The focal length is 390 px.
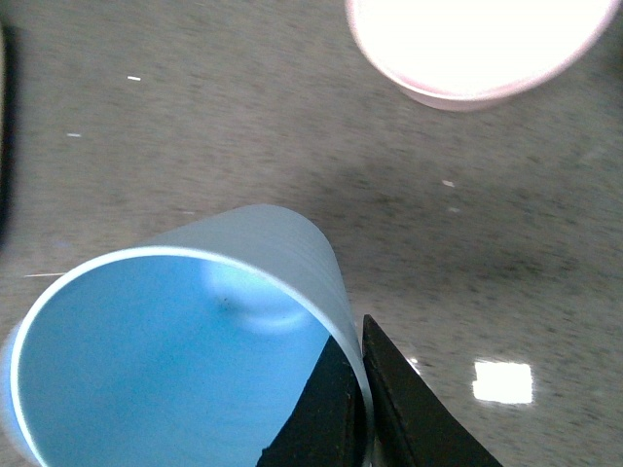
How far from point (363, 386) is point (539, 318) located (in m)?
0.171

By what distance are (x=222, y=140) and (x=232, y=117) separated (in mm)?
17

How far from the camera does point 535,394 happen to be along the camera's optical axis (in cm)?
20.3

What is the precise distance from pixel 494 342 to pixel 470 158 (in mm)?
103

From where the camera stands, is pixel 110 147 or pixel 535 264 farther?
pixel 110 147

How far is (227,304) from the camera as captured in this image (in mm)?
176

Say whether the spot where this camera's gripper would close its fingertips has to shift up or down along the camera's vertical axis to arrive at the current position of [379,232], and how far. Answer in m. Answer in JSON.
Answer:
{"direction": "up", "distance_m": 0.026}

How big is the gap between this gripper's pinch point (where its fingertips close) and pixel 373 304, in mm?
131

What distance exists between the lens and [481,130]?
0.216 m

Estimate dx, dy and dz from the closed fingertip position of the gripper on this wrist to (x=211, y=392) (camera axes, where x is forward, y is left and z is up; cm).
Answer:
(3.7, 4.3, -3.2)

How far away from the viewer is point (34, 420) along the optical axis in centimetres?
8.6

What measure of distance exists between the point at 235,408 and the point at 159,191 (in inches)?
7.27

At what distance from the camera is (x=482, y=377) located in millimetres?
210

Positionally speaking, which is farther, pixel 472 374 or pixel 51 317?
pixel 472 374

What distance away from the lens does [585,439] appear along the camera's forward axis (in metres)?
0.196

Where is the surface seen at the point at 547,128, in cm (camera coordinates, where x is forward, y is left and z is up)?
(20.8, -12.7, 5.9)

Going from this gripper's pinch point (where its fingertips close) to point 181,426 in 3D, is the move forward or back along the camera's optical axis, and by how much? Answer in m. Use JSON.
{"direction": "forward", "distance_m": 0.018}

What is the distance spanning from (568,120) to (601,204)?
48mm

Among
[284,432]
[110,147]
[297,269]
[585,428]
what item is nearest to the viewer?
[284,432]

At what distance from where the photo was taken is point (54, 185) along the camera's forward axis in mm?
298

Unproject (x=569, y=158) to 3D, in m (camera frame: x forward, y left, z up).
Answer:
(0.204, -0.137, 0.043)

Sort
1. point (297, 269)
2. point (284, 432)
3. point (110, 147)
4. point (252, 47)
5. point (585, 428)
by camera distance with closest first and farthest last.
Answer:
point (284, 432), point (297, 269), point (585, 428), point (252, 47), point (110, 147)

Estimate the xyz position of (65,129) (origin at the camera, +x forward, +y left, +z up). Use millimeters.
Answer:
(298, 191, 84)

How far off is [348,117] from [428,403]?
0.198 m

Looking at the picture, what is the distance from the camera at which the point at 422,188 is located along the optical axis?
22.4cm

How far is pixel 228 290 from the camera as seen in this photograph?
0.576 ft
